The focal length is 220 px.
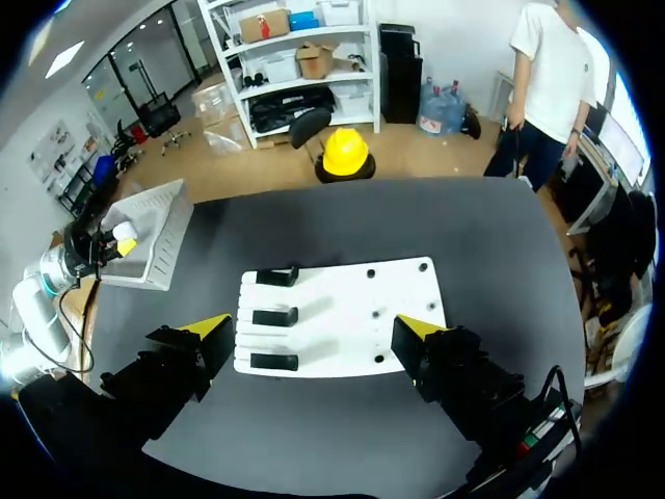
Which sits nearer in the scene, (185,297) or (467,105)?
(185,297)

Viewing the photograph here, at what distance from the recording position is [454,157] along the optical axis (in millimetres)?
1479

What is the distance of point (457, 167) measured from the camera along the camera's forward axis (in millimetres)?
1413

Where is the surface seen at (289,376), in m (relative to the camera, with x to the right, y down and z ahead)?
(-0.041, 0.180, 0.252)

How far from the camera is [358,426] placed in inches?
8.08

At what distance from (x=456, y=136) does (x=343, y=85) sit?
116.3cm

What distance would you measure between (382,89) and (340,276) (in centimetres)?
202.0

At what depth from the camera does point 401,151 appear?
157.6cm

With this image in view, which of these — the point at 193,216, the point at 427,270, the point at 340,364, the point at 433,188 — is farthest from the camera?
the point at 193,216

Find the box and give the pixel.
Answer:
[156, 227]

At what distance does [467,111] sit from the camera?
4.893ft

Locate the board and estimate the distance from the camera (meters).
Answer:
(342, 311), 0.289 meters

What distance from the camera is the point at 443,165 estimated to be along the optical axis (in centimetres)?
144.2

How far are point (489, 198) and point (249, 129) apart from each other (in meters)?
1.92

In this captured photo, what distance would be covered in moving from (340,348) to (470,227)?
12.02 inches

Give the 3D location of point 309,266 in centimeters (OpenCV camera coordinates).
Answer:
(-1.8, 3.8, 34.0)

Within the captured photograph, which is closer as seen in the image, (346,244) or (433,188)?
(346,244)

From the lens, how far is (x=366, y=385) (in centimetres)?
23.6

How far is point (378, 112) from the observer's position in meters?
1.61
